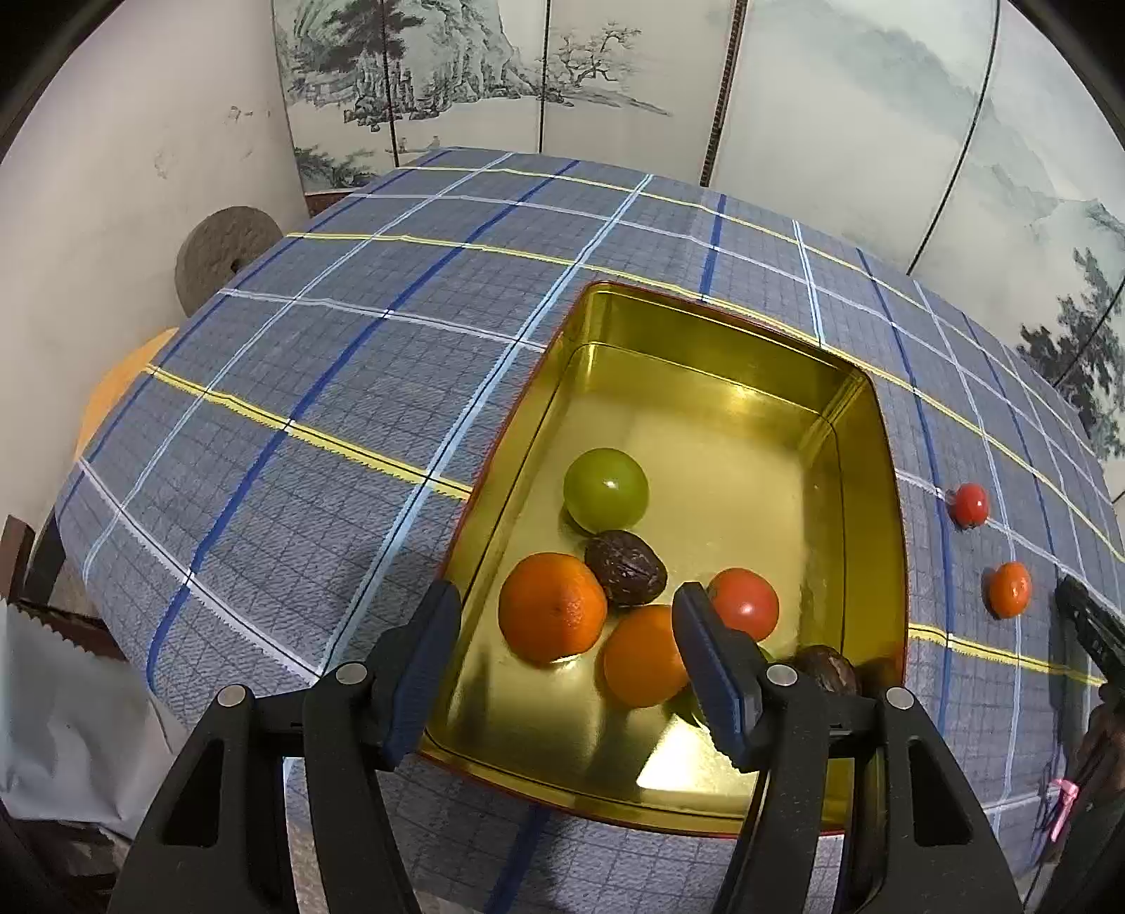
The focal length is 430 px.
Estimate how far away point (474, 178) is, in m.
0.43
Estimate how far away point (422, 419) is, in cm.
22.4
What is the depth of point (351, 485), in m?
0.20
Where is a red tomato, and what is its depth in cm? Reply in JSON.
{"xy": [744, 597], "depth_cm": 15.2}
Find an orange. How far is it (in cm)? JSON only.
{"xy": [553, 601], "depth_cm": 14.3}
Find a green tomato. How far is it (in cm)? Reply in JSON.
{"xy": [603, 486], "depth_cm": 17.0}
